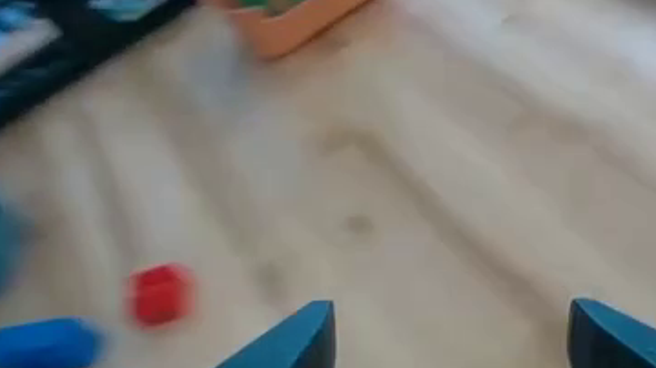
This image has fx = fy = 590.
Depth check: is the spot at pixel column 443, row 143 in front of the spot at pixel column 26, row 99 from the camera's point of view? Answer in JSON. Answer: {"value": true}
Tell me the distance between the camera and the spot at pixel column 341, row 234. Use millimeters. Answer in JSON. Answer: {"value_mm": 381}
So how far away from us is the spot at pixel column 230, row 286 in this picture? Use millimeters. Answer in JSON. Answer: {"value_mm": 391}
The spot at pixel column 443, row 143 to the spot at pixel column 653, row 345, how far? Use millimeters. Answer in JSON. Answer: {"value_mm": 323}
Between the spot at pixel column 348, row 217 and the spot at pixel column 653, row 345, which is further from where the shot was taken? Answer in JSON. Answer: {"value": "spot at pixel column 348, row 217"}
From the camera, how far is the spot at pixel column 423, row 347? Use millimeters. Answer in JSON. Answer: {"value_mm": 311}
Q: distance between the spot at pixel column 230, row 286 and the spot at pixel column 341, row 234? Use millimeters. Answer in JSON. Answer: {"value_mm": 80}
